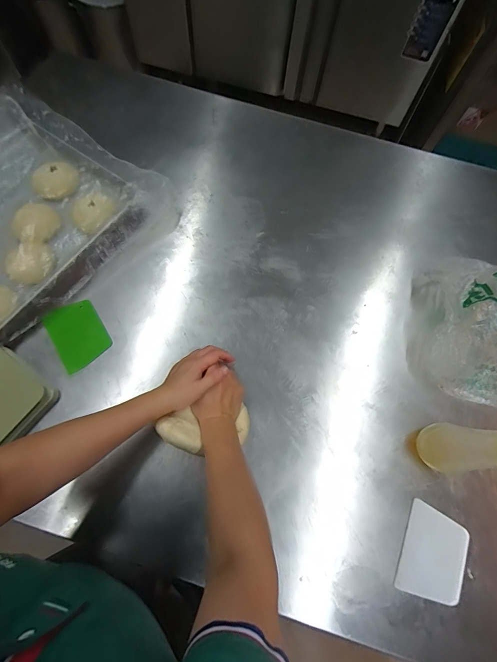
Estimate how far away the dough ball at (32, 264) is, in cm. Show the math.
Opposite edges: (4, 263), (54, 263)
Actual span ≈ 9.5 cm
Span in pixels = 54 - 4 = 50 px
Focal length ≈ 320 px
Distance from the camera = focal length × actual span / span in pixels = 320 × 9.5 / 50 = 60.8 cm
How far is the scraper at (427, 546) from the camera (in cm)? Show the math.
Opposite edges: (443, 513), (423, 599)
Actual span ≈ 13.9 cm
Span in pixels = √((443 - 423)² + (599 - 513)²) = 88 px
Distance from the camera = focal length × actual span / span in pixels = 320 × 13.9 / 88 = 50.5 cm
